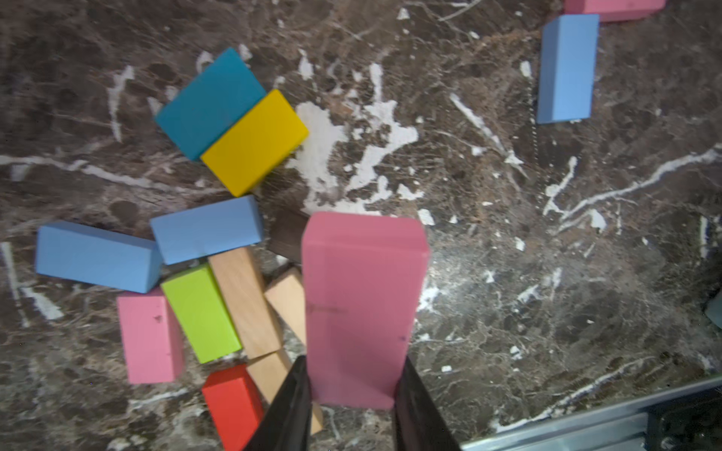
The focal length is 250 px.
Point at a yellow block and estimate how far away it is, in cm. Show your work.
Position in the image: (269, 132)
Endpoints: (218, 178), (293, 110)
Size in the image = sqrt((293 - 218)^2 + (178 - 110)^2) = 101 px
Actual size ≈ 6.0 cm
Distance from the camera = focal length * actual size / size in the image = 250 * 6.0 / 101 = 14.9 cm
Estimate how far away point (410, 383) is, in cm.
7.8
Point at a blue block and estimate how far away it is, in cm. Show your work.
Position in the image: (224, 91)
Endpoints: (172, 140), (248, 69)
Size in the image = sqrt((248 - 172)^2 + (140 - 69)^2) = 104 px
Actual size ≈ 5.9 cm
Distance from the camera = focal length * actual size / size in the image = 250 * 5.9 / 104 = 14.2 cm
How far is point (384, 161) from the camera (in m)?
0.181
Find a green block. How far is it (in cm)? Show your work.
Position in the image: (191, 290)
Endpoints: (183, 271), (219, 357)
Size in the image = sqrt((219 - 183)^2 + (357 - 271)^2) = 93 px
Actual size ≈ 6.1 cm
Distance from the camera = focal length * actual size / size in the image = 250 * 6.1 / 93 = 16.4 cm
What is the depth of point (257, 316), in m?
0.175
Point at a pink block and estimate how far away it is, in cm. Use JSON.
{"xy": [364, 256], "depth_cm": 5.7}
